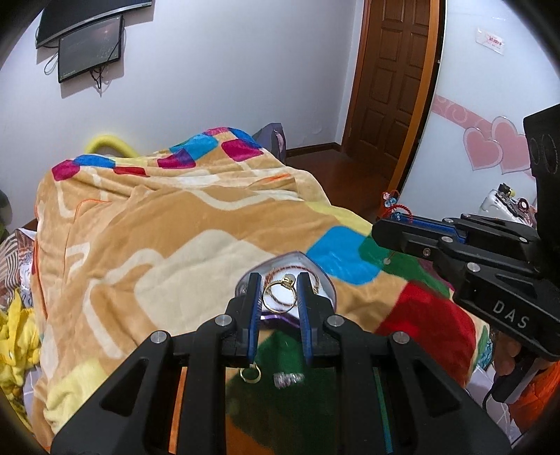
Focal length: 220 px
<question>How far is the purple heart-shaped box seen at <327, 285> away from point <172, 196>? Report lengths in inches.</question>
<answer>It's about 10.8 in.</answer>
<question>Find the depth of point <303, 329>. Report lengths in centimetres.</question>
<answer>The depth is 8.1 cm.</answer>
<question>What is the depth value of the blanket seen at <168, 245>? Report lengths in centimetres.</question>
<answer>Close to 26.3 cm.</answer>
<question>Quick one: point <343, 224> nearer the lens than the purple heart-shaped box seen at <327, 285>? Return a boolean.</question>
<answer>false</answer>
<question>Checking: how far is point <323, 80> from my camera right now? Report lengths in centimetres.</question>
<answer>I'd say 155.9 cm.</answer>
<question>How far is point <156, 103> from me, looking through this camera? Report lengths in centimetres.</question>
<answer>Maybe 97.4 cm.</answer>
